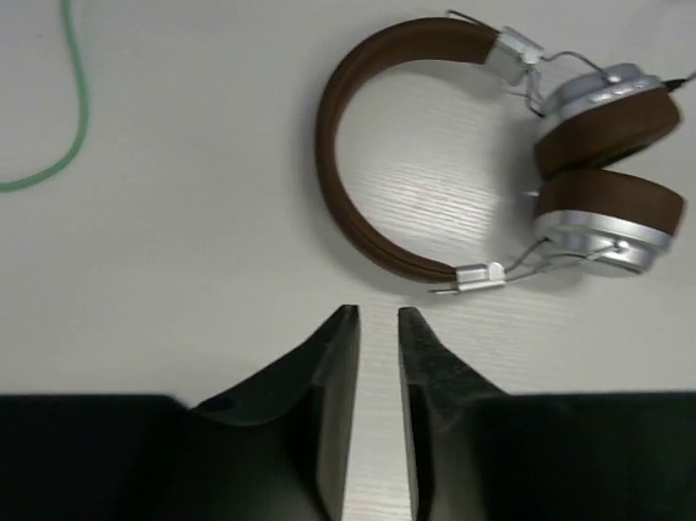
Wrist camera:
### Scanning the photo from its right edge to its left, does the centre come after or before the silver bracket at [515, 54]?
After.

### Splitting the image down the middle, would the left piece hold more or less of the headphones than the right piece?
Less.

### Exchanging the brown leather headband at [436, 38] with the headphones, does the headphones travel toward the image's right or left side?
Left.

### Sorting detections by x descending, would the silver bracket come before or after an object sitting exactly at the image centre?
Before.

